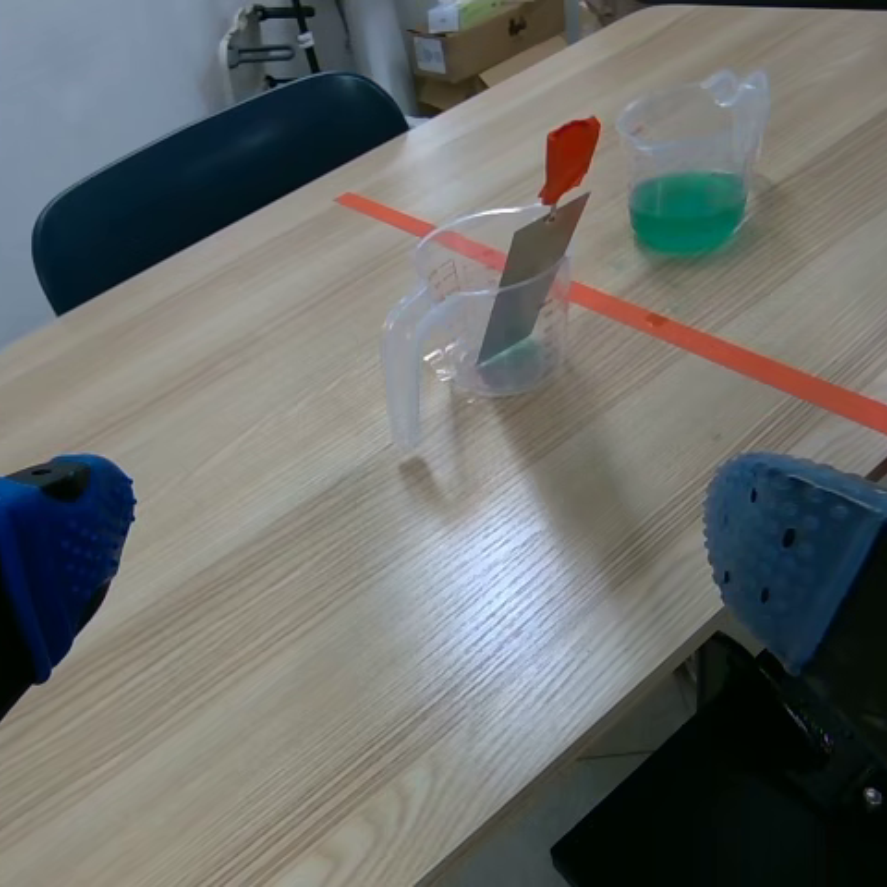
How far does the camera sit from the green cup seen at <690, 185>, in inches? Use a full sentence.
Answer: Relative to the camera, the green cup seen at <690, 185> sits at a depth of 19 in.
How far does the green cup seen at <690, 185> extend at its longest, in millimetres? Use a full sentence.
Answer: End to end, the green cup seen at <690, 185> spans about 120 mm.
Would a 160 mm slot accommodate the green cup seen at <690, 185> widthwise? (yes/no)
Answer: Yes.
